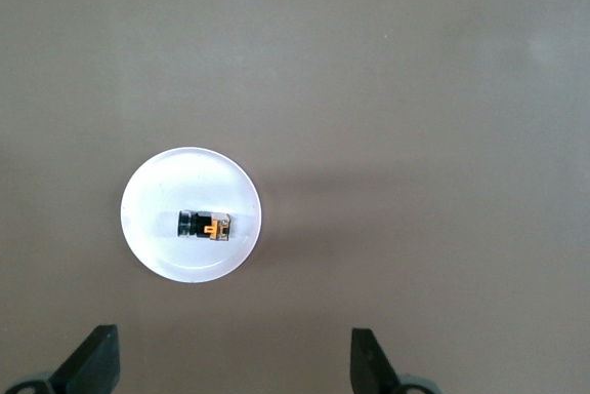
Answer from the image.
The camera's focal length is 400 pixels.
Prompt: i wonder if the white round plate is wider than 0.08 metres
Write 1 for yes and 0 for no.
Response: 1

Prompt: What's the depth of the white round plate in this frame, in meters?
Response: 0.529 metres

